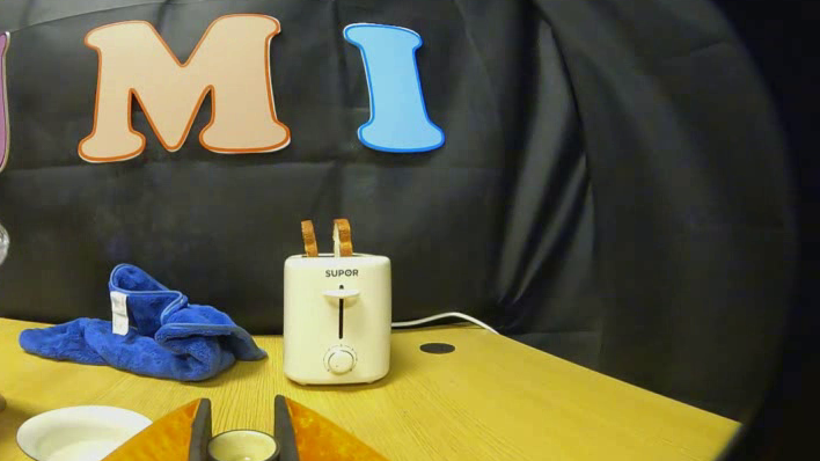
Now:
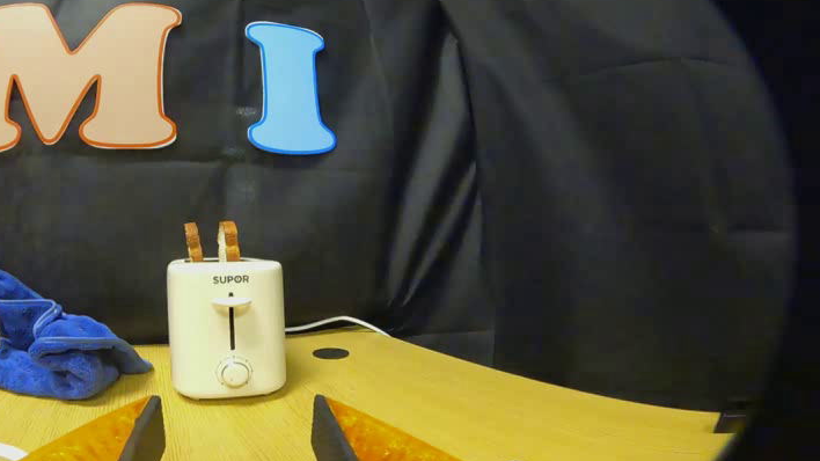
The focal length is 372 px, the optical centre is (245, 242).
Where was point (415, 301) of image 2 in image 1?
[526, 299]
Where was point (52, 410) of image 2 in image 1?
[170, 390]
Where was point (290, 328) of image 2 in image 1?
[400, 322]
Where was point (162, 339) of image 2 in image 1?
[278, 329]
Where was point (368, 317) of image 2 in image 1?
[479, 314]
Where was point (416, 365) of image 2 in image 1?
[517, 363]
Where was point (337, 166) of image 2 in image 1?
[448, 162]
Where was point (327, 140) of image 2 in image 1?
[436, 137]
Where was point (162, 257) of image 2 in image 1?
[282, 253]
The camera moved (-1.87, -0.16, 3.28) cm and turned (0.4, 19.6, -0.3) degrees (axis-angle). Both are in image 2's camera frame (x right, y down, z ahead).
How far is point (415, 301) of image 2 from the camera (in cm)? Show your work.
Match in image 1: (526, 299)
Lens distortion: too large to triangulate
Estimated depth ~ 68.9 cm
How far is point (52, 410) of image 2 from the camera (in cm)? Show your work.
Match in image 1: (170, 390)
Lens distortion: too large to triangulate
Estimated depth ~ 31.8 cm
